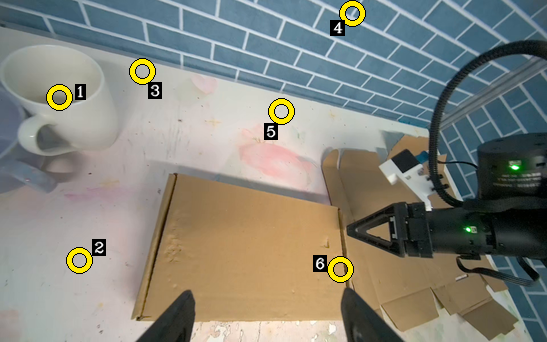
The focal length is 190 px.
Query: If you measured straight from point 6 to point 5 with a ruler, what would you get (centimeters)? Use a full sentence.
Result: The segment joining point 6 and point 5 has a length of 34.4 centimeters.
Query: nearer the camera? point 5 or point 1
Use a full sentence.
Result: In the comparison between point 5 and point 1, the closer to the camera is point 1.
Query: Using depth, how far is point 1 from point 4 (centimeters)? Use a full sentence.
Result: Point 1 and point 4 are 50.8 centimeters apart.
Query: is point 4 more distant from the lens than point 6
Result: Yes.
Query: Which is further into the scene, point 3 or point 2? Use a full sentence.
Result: When point 3 and point 2 are compared by camera distance, the farther is point 3.
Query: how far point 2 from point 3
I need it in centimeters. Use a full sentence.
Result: As the crow flies, point 2 to point 3 is 31.9 centimeters.
